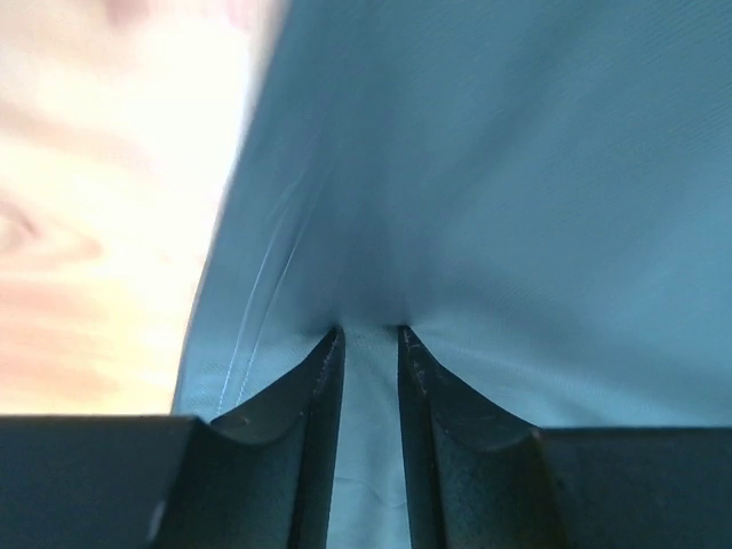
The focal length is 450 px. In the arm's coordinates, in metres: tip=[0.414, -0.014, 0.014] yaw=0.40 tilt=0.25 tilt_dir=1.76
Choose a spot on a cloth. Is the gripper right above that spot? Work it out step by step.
Cloth: pixel (496, 176)
Spot straight below the gripper: (370, 337)
Error right in the picture ≈ 0.034 m
Error up in the picture ≈ 0.056 m
Picture right, in the arm's axes = (cos(yaw), sin(yaw)) = (cos(0.40), sin(0.40)) = (0.921, 0.389)
Picture up, in the arm's axes = (-sin(yaw), cos(yaw)) = (-0.389, 0.921)
Move = error right × picture right + error up × picture up = 0.034 × (0.921, 0.389) + 0.056 × (-0.389, 0.921) = (0.010, 0.065) m
Target = tip + move = (0.414, -0.014) + (0.010, 0.065) = (0.424, 0.051) m
Length of the move = √(0.010² + 0.065²) = 0.066 m
Lined up (within 0.02 m)? 0.066 ≥ 0.02, so no
